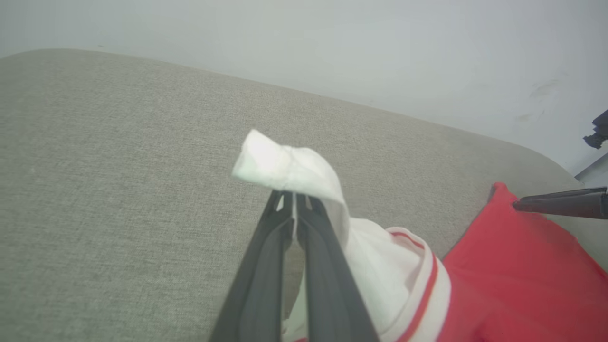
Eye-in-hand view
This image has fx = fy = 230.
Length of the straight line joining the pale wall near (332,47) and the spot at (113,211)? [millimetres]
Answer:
approximately 500 mm
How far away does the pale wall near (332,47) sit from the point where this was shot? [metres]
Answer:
approximately 0.516 m
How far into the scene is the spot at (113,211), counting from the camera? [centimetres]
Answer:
approximately 16.3 cm
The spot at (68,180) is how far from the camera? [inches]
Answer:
approximately 6.7 in
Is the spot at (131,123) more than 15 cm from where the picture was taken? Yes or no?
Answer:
yes
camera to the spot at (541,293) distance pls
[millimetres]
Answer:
approximately 196 mm
